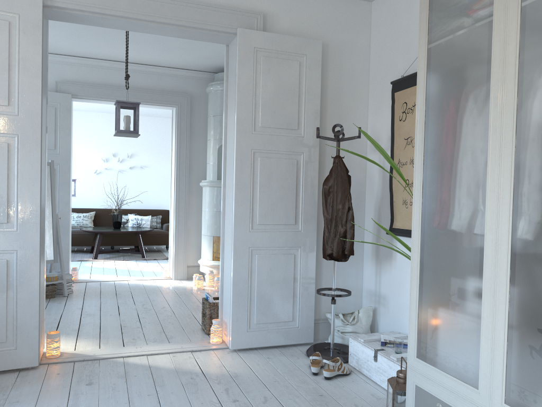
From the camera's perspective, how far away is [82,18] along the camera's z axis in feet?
10.4

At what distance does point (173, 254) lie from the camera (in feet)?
20.8

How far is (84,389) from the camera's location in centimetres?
272

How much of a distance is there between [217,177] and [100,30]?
2155mm

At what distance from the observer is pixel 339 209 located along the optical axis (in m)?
3.26

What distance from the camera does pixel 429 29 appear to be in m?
5.06

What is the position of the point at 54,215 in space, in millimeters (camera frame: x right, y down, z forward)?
(-2398, 36, 5192)

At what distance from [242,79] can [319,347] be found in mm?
2035

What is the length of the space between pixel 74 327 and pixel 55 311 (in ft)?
2.11

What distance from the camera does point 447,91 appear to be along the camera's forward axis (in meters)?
4.61

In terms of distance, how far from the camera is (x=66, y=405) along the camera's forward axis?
8.24 ft

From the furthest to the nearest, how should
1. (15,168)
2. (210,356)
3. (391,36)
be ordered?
1. (391,36)
2. (210,356)
3. (15,168)

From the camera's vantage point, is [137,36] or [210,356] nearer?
[210,356]

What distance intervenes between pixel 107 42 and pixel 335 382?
14.2 ft

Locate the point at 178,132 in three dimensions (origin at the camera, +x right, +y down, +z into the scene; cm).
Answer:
(-124, -106, 627)

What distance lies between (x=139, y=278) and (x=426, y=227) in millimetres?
3780

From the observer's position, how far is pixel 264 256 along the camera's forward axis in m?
3.49

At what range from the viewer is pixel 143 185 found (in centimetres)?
1004

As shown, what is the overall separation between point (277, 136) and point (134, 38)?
254cm

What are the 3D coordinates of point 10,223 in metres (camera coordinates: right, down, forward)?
(-1.61, 0.07, 2.91)

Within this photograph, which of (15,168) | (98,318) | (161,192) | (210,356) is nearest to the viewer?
(15,168)

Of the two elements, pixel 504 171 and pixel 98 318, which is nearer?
pixel 504 171

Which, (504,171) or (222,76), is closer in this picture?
(504,171)
